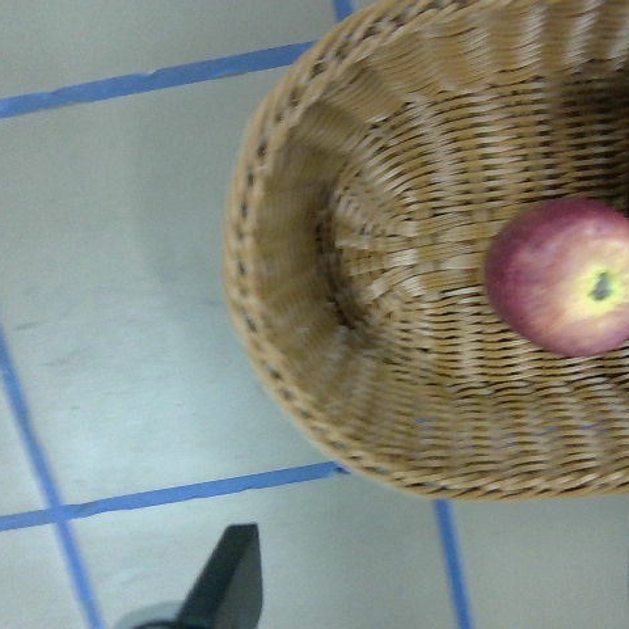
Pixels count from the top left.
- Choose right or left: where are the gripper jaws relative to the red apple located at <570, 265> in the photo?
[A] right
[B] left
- [B] left
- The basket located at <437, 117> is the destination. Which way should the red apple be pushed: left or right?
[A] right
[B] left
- [B] left
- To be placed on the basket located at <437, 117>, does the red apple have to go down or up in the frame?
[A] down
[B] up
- [B] up
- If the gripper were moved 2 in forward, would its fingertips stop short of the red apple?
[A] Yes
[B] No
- [A] Yes
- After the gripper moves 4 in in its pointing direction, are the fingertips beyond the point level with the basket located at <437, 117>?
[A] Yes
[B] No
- [B] No
